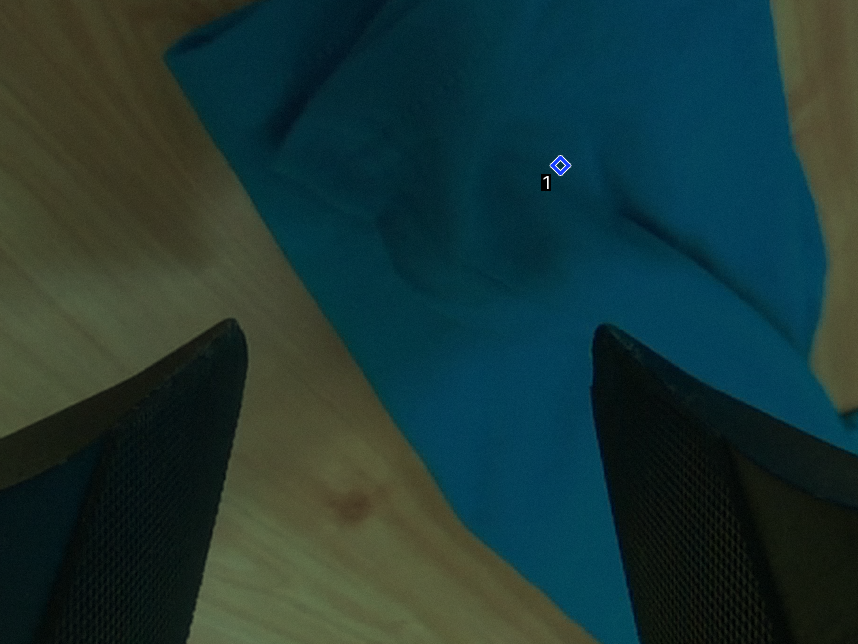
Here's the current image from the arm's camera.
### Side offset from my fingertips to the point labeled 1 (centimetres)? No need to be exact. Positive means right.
+3

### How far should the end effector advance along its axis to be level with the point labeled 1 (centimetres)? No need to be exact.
5

